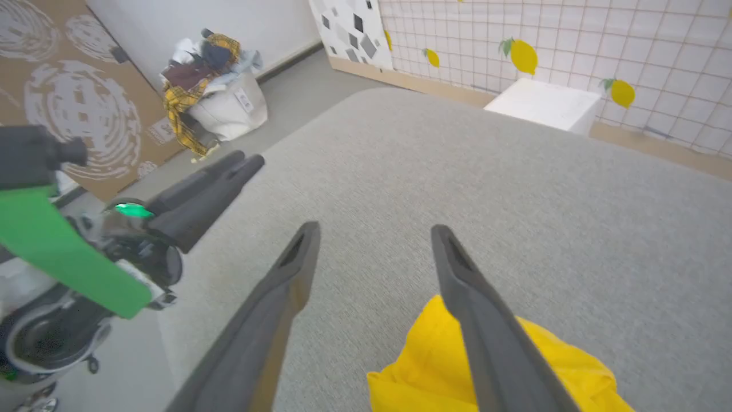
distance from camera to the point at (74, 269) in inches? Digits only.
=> 5.2
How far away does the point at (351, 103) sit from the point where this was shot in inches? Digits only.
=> 20.7
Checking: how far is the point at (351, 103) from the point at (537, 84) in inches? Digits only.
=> 22.6
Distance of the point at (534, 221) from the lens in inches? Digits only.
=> 9.7
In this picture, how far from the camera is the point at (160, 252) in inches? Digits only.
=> 7.1
